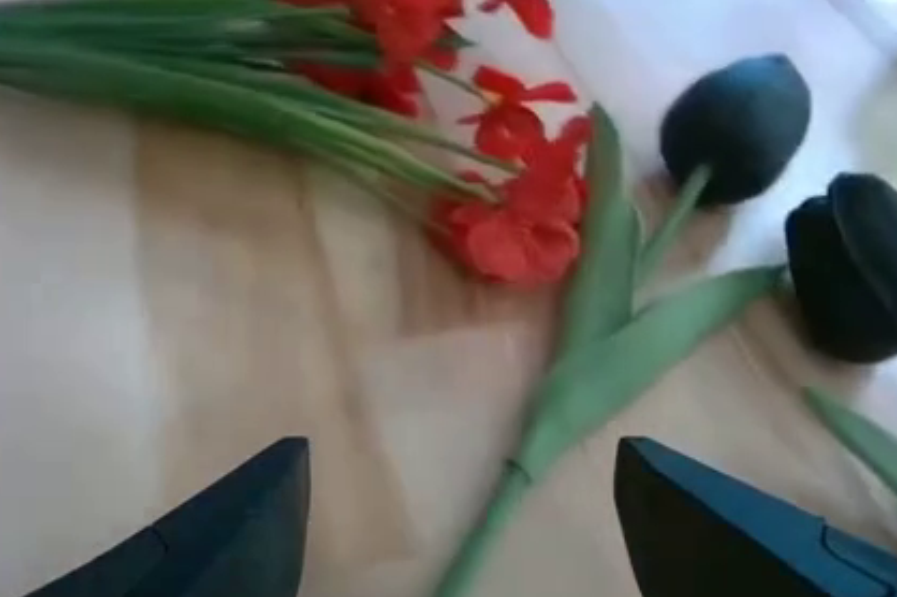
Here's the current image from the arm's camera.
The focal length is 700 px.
Sideways distance, fingertips to the red blossom at (507, 123)?
=> right 12 mm
left or right to line up w/ the dark tulip at (883, 278)?
[A] right
[B] left
=> [A]
In the end effector frame, what up/down move lines me up with the red blossom at (507, 123)?
[A] up 49 mm
[B] down 49 mm
=> [A]
